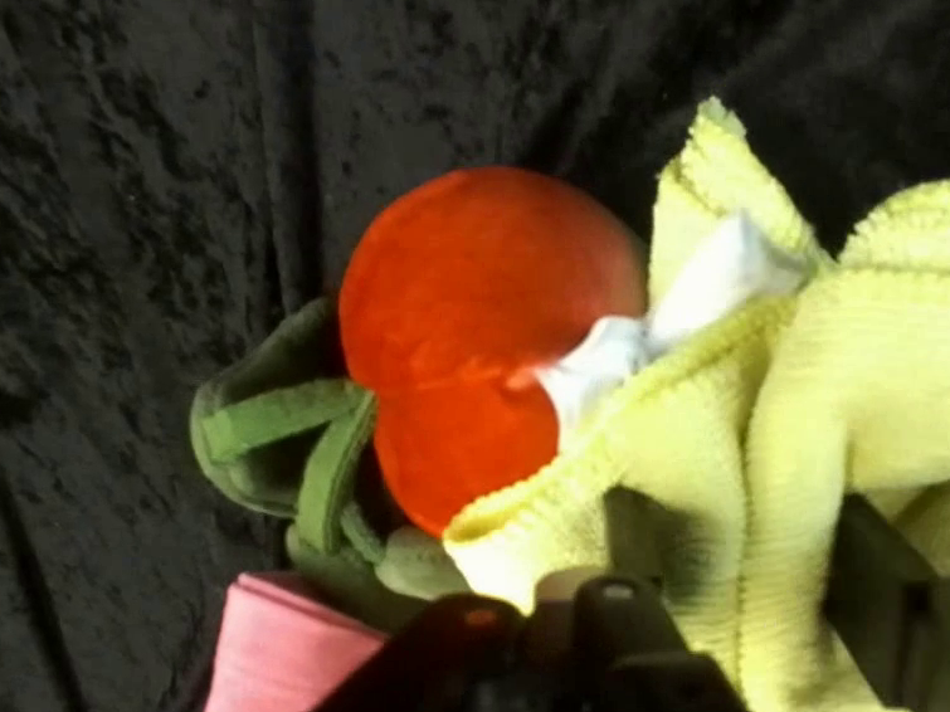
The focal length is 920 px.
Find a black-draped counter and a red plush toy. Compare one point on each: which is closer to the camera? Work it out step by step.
Black-draped counter: at (10, 281), depth ≈ 34.0 cm
Red plush toy: at (483, 301), depth ≈ 16.1 cm
Compare the depths: 16.1 < 34.0
Closer: red plush toy
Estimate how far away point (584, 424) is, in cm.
15.3
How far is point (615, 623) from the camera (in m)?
0.119
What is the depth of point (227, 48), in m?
0.246
